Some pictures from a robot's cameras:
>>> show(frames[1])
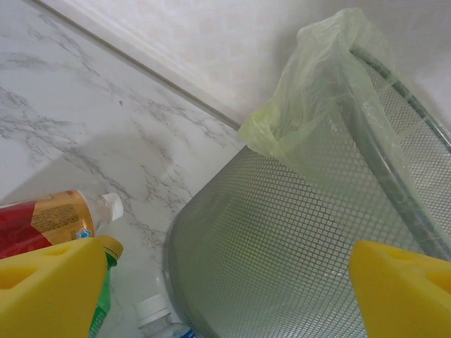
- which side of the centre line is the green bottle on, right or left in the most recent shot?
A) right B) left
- B
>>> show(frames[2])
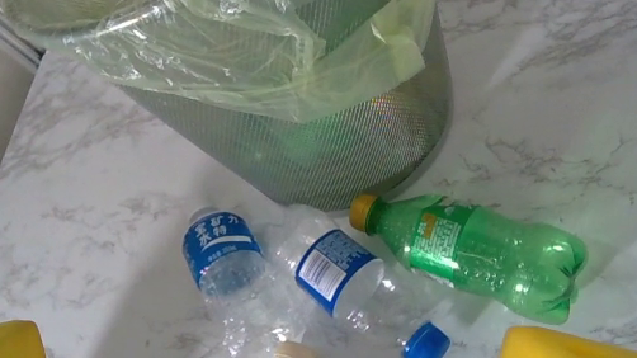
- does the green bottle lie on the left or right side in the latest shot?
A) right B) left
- A
